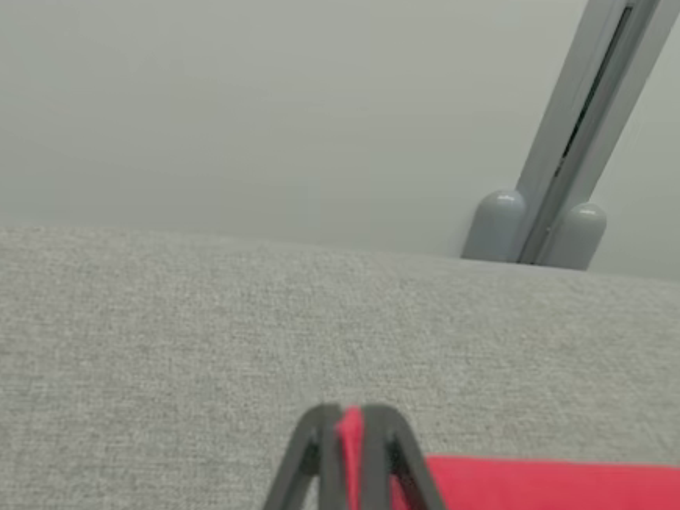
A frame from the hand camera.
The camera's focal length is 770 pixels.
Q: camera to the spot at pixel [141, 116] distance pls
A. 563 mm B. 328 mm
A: A
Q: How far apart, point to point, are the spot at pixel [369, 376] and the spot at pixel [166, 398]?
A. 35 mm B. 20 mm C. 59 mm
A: C
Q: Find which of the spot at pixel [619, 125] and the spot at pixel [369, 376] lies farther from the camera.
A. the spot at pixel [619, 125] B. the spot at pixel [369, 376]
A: A
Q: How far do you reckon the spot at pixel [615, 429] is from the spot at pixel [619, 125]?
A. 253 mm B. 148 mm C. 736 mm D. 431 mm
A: D
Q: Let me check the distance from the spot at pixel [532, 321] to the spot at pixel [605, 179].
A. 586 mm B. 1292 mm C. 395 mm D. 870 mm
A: C
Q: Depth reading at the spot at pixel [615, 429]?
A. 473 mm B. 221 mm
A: B
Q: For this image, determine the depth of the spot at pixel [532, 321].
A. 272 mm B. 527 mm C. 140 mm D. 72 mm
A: A
